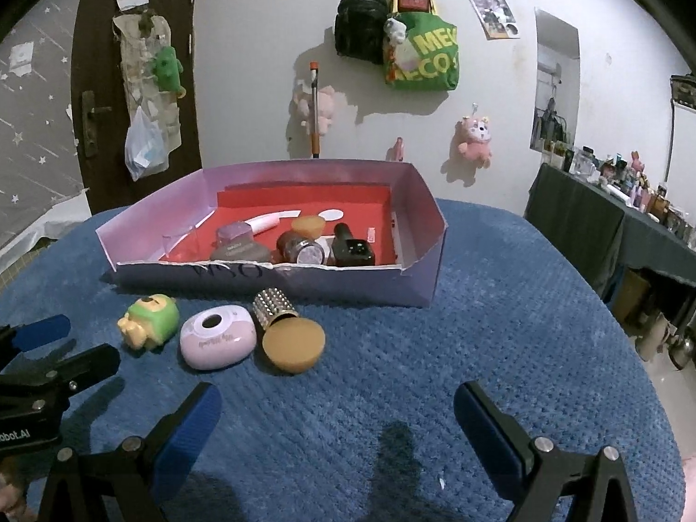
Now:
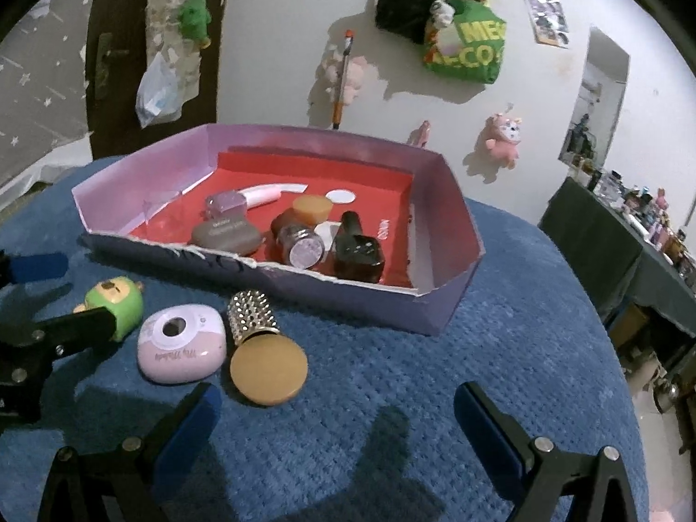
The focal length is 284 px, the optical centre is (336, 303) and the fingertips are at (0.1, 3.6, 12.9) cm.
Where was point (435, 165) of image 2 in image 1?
[408, 174]
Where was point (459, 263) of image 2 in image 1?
[432, 241]
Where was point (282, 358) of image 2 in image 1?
[304, 333]
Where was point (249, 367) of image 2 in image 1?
[278, 343]
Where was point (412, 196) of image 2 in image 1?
[393, 205]
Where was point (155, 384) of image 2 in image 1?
[198, 373]
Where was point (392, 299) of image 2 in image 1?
[384, 278]
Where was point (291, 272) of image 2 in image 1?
[301, 268]
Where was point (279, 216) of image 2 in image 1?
[282, 235]
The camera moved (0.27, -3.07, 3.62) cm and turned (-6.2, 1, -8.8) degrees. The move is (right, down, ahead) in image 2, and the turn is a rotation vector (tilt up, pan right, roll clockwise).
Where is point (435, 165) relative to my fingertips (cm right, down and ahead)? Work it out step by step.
In image 1: (408, 174)
Lens distortion: too large to triangulate
Estimated depth ~ 27.9 cm
Right of the camera ~ 11.2 cm
Down from the camera ~ -15.6 cm
Offset = (right, down, depth) - fingertips = (11.2, -15.6, 27.9) - (0.1, 3.6, 12.9) = (11.1, -19.2, 15.0) cm
Between the fingers? no
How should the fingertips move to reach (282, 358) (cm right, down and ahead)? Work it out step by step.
In image 1: (304, 333)
Lens distortion: small
With the camera's turn undone = (304, 333) rotated by (6.2, -1, 8.8) degrees = (297, 297)
Shift in y = 297 - 358 = -61 px
Pixels from centre = 297 - 303 = -6 px
Depth = (focal length * move down - pixels from centre * move ahead) / shift = (284 * (-3.07) - (-6) * 3.62) / (-61) = (-871.88 - (-21.72)) / (-61) = -850.16 / (-61) = 13.9 cm
Right of the camera = (x - centre x) * depth / focal length = (282 - 336) * 13.9 / 284 = -2.6 cm
Down from the camera = (y - centre y) * depth / focal length = (358 - 303) * 13.9 / 284 = 2.7 cm
Offset = (right, down, depth) - fingertips = (-2.6, 2.7, 13.9) - (0.1, 3.6, 12.9) = (-2.7, -0.9, 1.0) cm
Between the fingers? maybe
